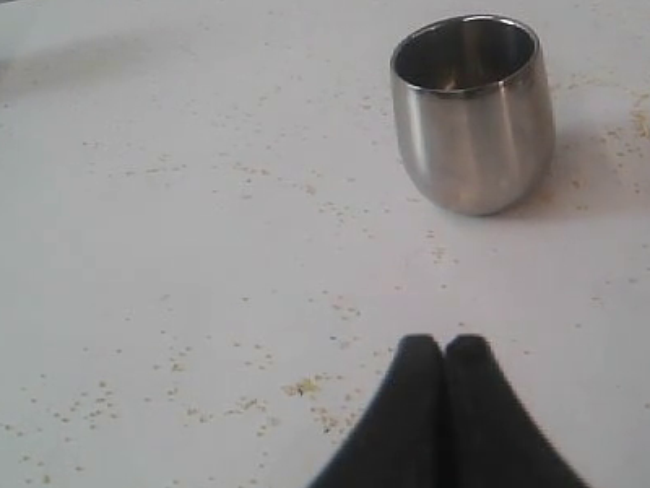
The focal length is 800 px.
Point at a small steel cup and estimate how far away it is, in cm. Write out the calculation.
Position in the image: (468, 74)
Edge pixels: (460, 16), (486, 213)
Size in the image = √((486 − 460)² + (213 − 16)²) = 199 px
Actual size ≈ 9.4 cm
Depth = focal length × actual size / size in the image = 800 × 9.4 / 199 = 37.8 cm
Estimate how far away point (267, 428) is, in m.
0.30
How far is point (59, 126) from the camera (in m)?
0.51
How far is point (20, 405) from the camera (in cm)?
32.4
